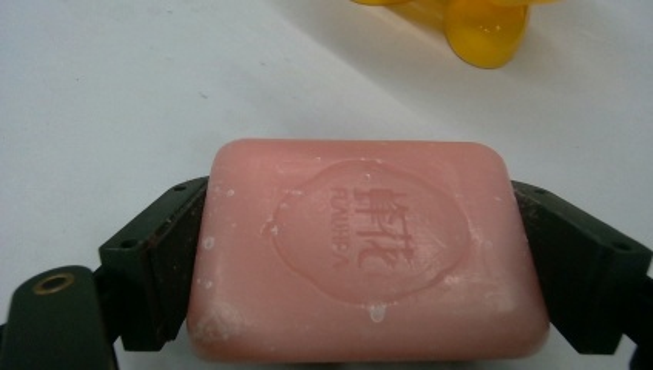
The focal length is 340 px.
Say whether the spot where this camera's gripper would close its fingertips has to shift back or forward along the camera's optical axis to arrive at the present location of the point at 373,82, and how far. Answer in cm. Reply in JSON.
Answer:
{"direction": "forward", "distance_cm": 2.1}

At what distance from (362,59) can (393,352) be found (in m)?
0.113

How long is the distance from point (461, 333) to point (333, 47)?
0.389 ft

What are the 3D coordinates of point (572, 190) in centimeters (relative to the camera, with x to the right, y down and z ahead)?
(8.5, 0.2, 11.5)

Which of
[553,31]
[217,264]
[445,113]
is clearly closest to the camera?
[217,264]

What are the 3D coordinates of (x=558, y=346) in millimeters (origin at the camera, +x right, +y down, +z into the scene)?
(55, 38, 78)

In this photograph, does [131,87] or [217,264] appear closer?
[217,264]

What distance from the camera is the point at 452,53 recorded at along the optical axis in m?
0.143

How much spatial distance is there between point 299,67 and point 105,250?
0.330 feet

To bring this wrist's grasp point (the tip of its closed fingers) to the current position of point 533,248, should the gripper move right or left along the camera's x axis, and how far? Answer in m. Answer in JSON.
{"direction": "right", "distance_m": 0.040}

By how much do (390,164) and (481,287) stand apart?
0.033 meters

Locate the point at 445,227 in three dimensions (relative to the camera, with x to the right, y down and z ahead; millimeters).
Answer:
(26, 9, 74)

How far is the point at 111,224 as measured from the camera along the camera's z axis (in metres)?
0.103

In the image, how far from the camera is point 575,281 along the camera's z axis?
0.222ft

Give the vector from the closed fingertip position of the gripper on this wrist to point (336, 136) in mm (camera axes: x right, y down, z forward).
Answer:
(-5, -24, 9)

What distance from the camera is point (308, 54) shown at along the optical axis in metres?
0.139

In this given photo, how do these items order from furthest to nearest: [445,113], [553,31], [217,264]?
[553,31]
[445,113]
[217,264]

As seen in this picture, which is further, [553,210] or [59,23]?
[59,23]

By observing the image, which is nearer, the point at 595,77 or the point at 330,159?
the point at 330,159

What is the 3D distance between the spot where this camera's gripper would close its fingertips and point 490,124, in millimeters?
62

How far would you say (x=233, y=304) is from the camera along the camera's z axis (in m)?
0.066

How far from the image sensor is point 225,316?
6.5cm

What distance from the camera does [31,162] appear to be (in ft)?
0.366

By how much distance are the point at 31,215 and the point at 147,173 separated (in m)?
0.035

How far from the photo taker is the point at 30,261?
97 mm

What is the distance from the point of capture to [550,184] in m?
0.115

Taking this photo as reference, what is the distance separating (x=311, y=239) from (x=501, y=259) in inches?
1.62
